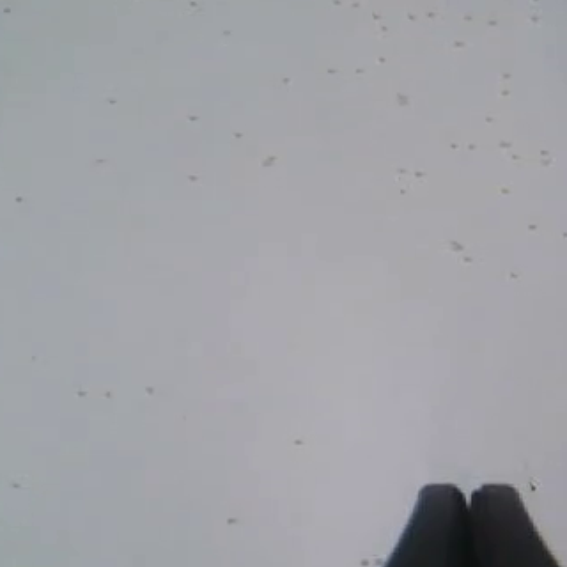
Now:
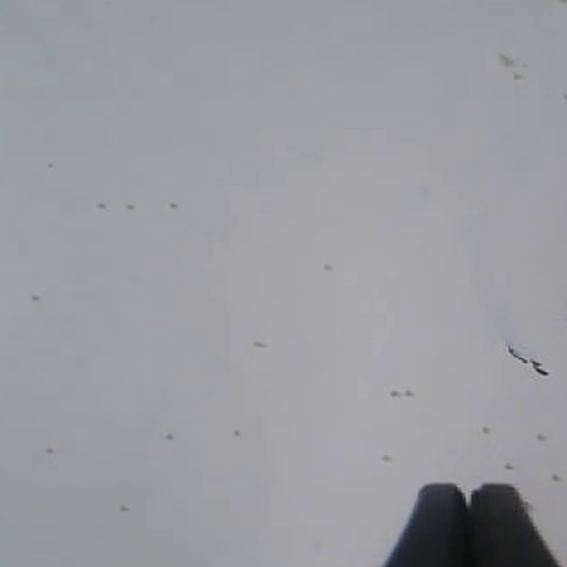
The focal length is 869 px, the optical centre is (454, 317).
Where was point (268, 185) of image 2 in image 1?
[243, 366]
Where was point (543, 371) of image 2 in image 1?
hidden
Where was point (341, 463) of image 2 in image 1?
out of view
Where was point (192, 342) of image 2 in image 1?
[172, 521]
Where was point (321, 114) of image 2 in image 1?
[292, 299]
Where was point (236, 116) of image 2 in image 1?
[213, 304]
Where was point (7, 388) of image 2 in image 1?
out of view
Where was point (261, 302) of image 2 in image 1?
[238, 478]
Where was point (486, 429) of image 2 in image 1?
out of view
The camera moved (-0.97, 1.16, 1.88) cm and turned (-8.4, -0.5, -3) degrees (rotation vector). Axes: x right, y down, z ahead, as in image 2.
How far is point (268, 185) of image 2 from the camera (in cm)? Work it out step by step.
Same point in image 1: (243, 366)
Lens distortion: small
Without the rotation = (243, 366) rotated by (8.4, 0.5, 3) degrees = (251, 227)
Parallax in y = 227 − 185 = 42 px
Pixels from centre = 227 − 317 = -90 px
Depth = (focal length × move down − pixels from centre × move ahead) / parallax = (869 × 1.16 − (-90) × 1.88) / 42 = (1008.04 − (-169.2)) / 42 = 1177.24 / 42 = 28.0 cm
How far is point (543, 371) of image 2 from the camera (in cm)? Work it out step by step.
Same point in image 1: hidden, so can't triangulate
Estimated depth ≈ 25.5 cm
